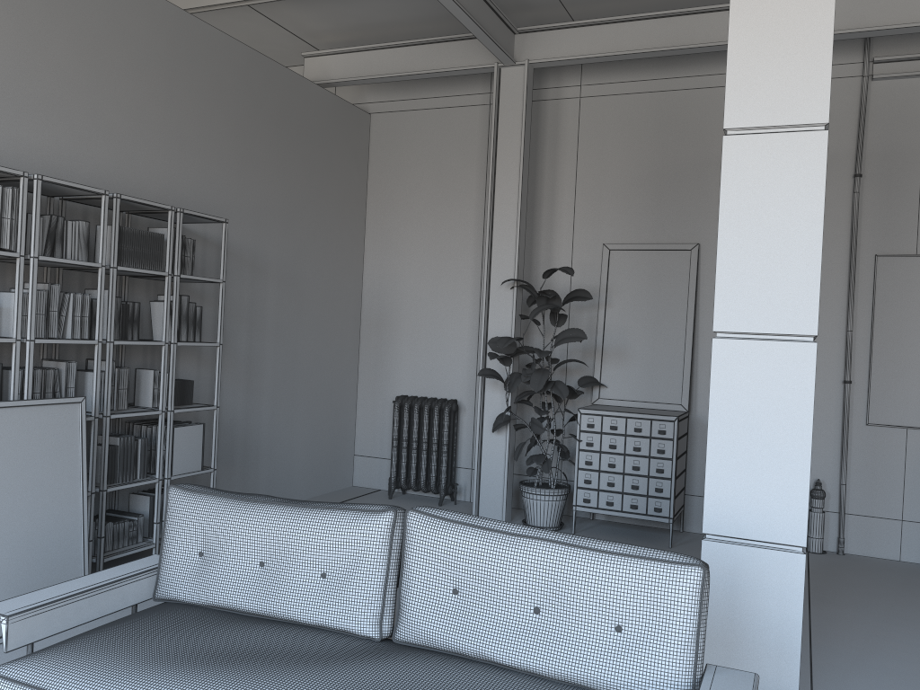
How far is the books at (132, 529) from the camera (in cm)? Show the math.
Opposite edges: (105, 522), (143, 522)
True size ~ 23.7 cm
Apparent size = 143 - 105 = 38 px
Focal length ~ 800 px
Distance = focal length * true size / apparent size = 800 * 23.7 / 38 = 498.9 cm
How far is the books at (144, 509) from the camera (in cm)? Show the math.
Opposite edges: (144, 491), (144, 537)
True size ~ 29.1 cm
Apparent size = 537 - 491 = 46 px
Distance = focal length * true size / apparent size = 800 * 29.1 / 46 = 506.1 cm
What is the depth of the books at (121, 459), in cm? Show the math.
Opposite edges: (121, 434), (120, 483)
True size ~ 29.5 cm
Apparent size = sqrt((121 - 120)**2 + (483 - 434)**2) = 49 px
Distance = focal length * true size / apparent size = 800 * 29.5 / 49 = 481.6 cm
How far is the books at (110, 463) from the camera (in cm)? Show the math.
Opposite edges: (101, 444), (99, 486)
True size ~ 24.9 cm
Apparent size = sqrt((101 - 99)**2 + (486 - 444)**2) = 42 px
Distance = focal length * true size / apparent size = 800 * 24.9 / 42 = 474.3 cm
